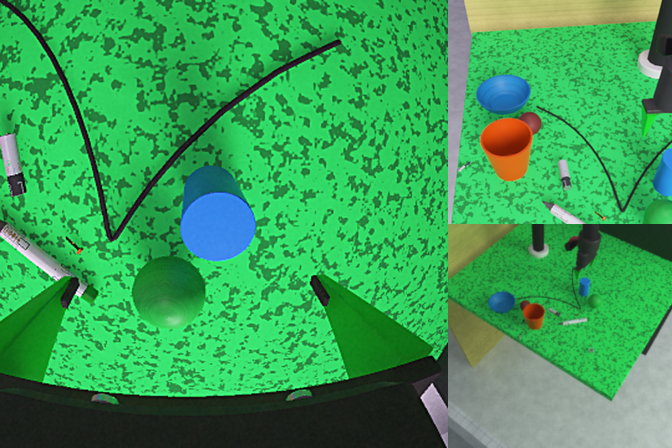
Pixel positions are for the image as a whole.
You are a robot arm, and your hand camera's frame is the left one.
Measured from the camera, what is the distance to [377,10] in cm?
16.5

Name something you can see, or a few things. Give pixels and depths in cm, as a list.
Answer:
- ball [168, 292]: 18.4 cm
- marker [41, 258]: 20.6 cm
- cylinder [215, 215]: 14.7 cm
- battery [12, 165]: 17.3 cm

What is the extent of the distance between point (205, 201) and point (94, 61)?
133 millimetres

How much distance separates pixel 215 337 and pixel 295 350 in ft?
0.31

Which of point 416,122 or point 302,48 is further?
point 416,122

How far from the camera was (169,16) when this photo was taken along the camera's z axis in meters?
0.16

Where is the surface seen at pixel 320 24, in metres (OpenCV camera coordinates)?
(0.077, -0.147, 0.170)

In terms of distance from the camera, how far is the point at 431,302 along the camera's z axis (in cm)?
29.6

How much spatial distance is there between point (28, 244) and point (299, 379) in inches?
13.40

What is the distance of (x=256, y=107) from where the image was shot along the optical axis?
0.629 ft

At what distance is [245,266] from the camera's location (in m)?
0.24

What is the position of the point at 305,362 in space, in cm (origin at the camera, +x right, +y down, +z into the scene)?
(10.1, 16.3, 30.5)

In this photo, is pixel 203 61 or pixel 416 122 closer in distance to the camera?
pixel 203 61

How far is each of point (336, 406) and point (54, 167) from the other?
0.744ft

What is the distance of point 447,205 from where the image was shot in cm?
24.2

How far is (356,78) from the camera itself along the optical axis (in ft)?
0.62

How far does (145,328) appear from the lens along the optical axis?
10.23 inches
